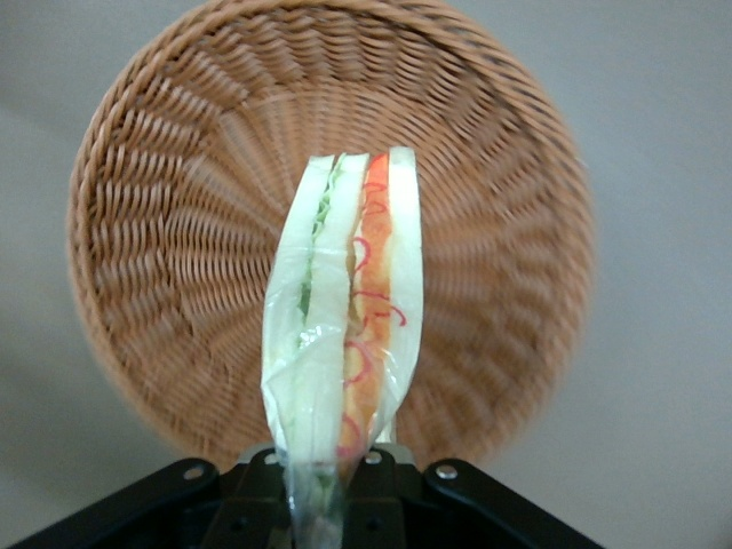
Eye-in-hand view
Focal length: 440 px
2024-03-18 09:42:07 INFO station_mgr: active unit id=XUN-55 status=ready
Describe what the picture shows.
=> A black gripper holds a sandwich in clear plastic wrapping above a round woven basket on a plain grey surface.
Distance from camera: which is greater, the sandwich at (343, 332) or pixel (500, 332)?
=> pixel (500, 332)
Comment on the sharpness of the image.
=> Slightly blurry, especially the background.
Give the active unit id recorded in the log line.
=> XUN-55
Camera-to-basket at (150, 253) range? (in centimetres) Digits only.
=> 28.8
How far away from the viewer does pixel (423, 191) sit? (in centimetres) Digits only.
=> 26.8
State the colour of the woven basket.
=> The woven basket is light brown.
